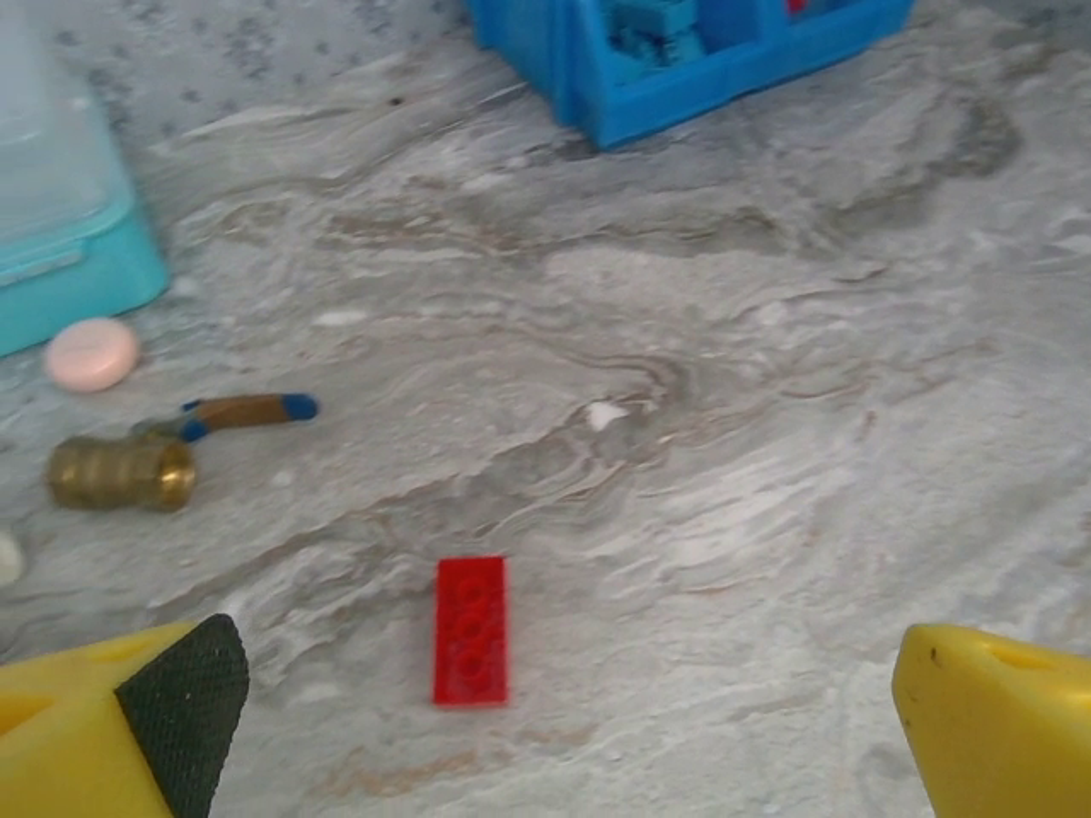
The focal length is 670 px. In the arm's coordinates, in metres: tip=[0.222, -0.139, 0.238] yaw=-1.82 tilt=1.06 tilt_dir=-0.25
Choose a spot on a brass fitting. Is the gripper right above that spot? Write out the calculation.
Brass fitting: pixel (120, 472)
Spot straight below the gripper: (571, 803)
Gap right in the image: about -0.221 m
Gap up in the image: about 0.137 m
Image right, in the arm's axes = (cos(yaw), sin(yaw)) = (cos(-1.82), sin(-1.82)) = (-0.247, -0.969)
Image up, in the arm's axes = (-sin(yaw), cos(yaw)) = (0.969, -0.247)
Move = gap right * image right + gap up * image up = -0.221 * (-0.247, -0.969) + 0.137 * (0.969, -0.247) = (0.187, 0.180) m
Target = tip + move = (0.222, -0.139) + (0.187, 0.180) = (0.409, 0.041) m
Length of the move = sqrt(0.187^2 + 0.180^2) = 0.260 m
Lined up (within 0.02 m)? 0.260 >= 0.02, so no
